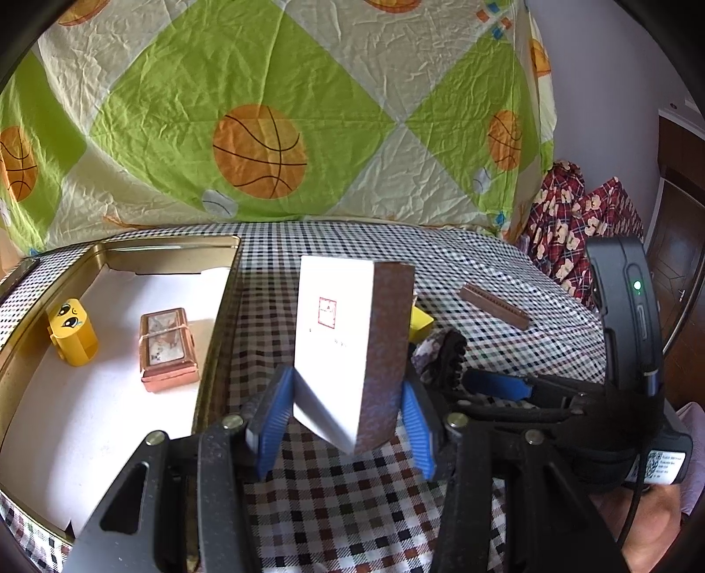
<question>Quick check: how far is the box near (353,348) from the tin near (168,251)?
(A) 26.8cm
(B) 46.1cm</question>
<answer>(A) 26.8cm</answer>
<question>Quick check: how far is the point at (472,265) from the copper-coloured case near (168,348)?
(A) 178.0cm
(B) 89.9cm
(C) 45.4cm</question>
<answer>(C) 45.4cm</answer>
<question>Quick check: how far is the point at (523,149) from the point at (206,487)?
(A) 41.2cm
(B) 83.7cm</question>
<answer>(B) 83.7cm</answer>
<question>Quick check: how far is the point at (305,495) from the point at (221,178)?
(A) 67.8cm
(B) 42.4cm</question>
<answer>(B) 42.4cm</answer>
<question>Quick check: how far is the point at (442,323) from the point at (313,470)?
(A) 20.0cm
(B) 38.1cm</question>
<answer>(A) 20.0cm</answer>
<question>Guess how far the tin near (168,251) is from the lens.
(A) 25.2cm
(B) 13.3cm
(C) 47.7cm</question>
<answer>(A) 25.2cm</answer>
